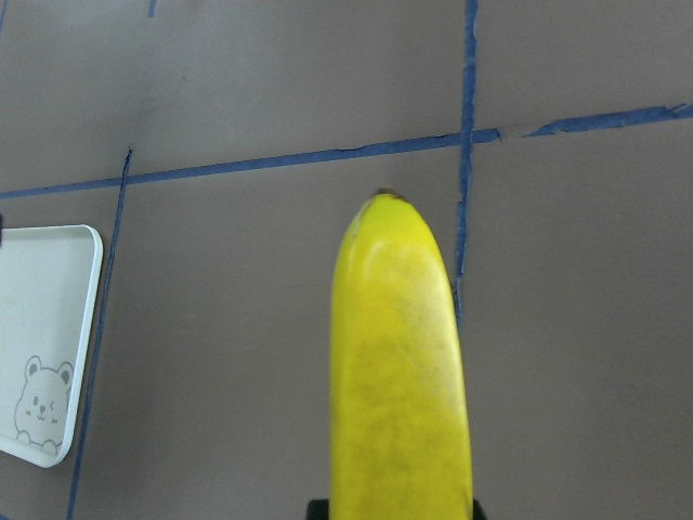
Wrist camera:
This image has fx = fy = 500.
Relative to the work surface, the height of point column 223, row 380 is 0.0 cm.
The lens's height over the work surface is 34.3 cm.
